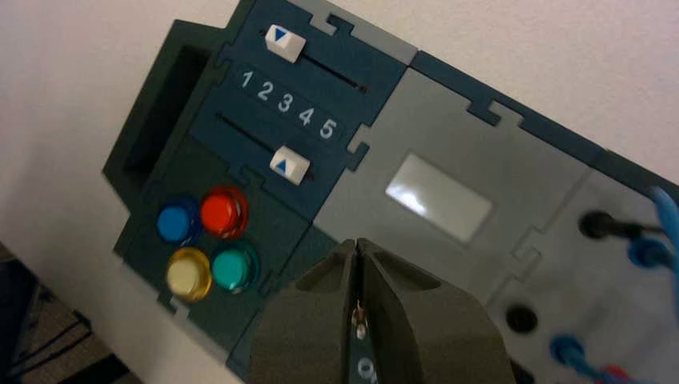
Prompt: I'd like to know the width of the bottom slider @ column 289, row 165. Give it in centimetres. Digits only.
Response: 1.9

Prompt: How far is the bottom slider @ column 289, row 165 from me, looking through this camera, in centimetres? Digits only.
Response: 17.9

